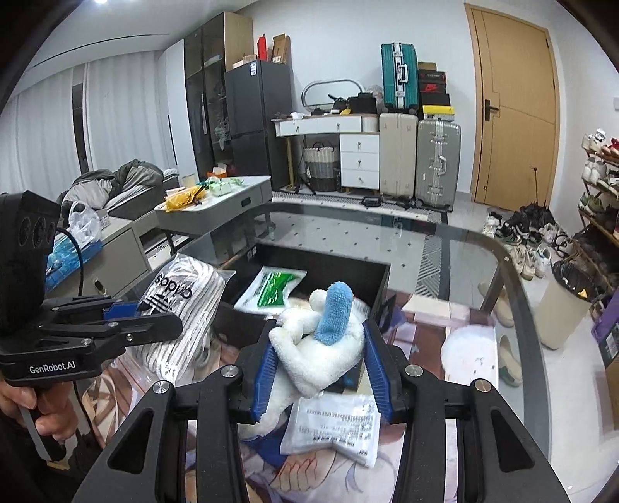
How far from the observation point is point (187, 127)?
234.1 centimetres

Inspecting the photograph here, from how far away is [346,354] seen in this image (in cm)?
10.4

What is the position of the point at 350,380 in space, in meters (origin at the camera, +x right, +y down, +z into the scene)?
(0.026, 0.102, 0.198)

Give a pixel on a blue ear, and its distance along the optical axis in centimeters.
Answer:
(317,336), 10.7 centimeters

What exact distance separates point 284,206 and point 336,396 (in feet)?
1.909

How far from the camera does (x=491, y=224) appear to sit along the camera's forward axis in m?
1.276

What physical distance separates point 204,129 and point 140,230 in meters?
1.669

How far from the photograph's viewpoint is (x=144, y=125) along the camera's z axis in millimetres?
2228

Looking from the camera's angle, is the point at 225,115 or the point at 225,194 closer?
the point at 225,194

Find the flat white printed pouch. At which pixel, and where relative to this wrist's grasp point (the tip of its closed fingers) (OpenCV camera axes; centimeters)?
(333, 430), offset (0.9, 10.3, 4.0)

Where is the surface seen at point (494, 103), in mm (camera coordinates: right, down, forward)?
(1581, -1508, 1328)

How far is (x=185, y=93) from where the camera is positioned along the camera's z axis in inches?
80.20

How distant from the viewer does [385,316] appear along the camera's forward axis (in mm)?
219

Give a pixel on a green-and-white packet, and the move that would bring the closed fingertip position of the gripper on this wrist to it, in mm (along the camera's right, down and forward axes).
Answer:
(275, 290), offset (-56, -9, 151)

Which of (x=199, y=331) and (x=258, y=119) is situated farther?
(x=258, y=119)

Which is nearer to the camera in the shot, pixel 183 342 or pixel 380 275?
pixel 183 342

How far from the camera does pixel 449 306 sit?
29.3cm

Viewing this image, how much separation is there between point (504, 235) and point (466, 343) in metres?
1.459

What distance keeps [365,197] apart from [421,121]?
807 millimetres

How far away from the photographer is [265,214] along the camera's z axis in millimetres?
685
